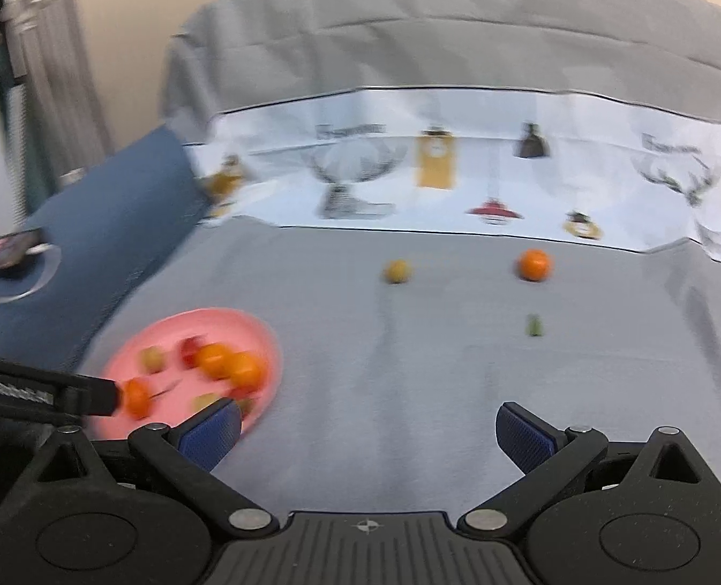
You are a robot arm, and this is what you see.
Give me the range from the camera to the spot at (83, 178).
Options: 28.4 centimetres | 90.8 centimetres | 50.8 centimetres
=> 50.8 centimetres
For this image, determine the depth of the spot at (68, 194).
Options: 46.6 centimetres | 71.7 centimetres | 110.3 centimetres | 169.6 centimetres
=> 46.6 centimetres
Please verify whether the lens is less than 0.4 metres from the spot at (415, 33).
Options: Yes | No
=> No
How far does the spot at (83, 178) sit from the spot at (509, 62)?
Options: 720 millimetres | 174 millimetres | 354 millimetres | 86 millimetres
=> 720 millimetres
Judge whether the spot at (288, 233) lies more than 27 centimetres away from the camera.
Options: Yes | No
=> Yes
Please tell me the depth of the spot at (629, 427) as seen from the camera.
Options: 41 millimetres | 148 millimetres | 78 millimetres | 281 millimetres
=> 281 millimetres
